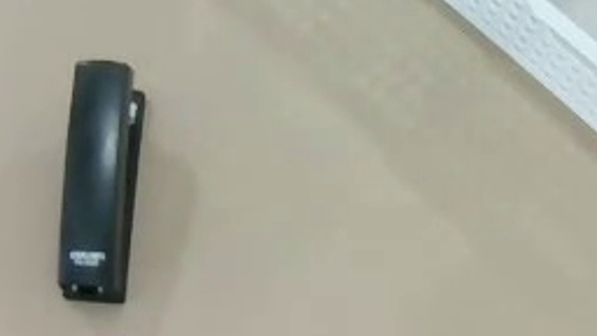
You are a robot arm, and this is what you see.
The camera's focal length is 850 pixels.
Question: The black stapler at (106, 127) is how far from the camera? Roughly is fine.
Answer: 40 centimeters

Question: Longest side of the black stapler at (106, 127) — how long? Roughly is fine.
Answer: 12 centimeters

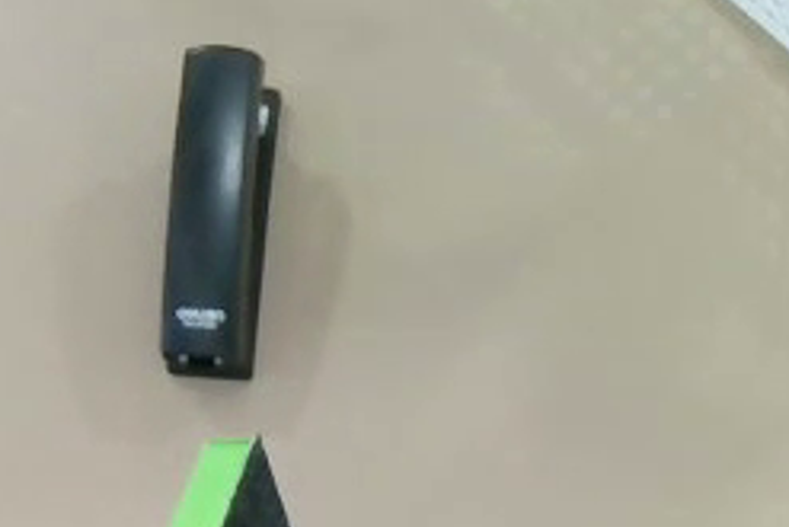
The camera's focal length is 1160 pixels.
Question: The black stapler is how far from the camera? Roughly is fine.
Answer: 40 centimeters

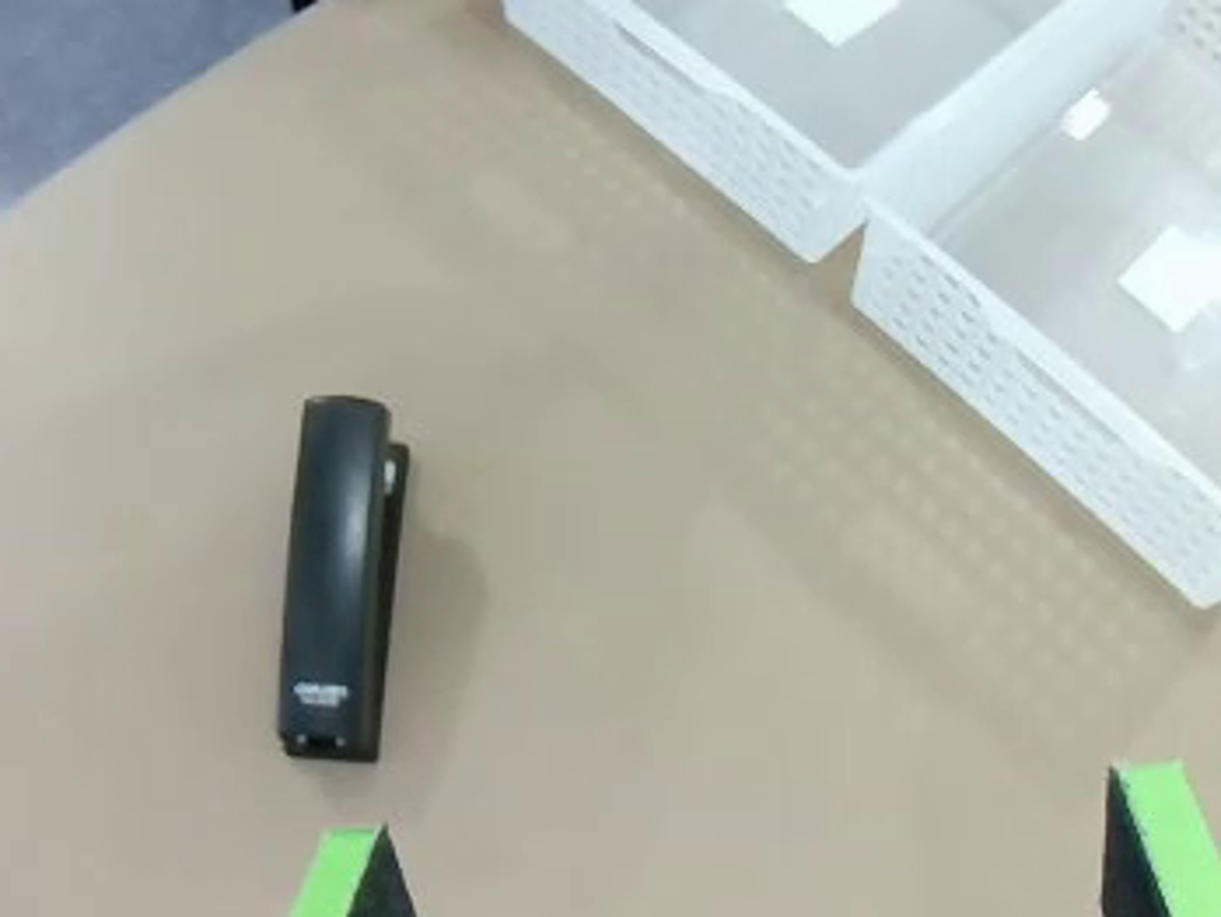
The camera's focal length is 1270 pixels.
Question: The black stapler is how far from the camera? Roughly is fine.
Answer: 40 centimeters

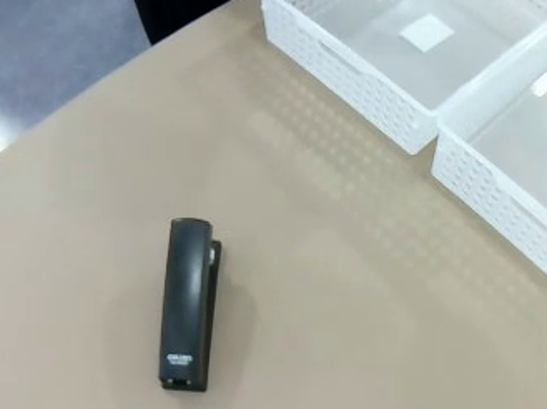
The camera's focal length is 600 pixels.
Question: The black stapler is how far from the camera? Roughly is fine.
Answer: 40 centimeters

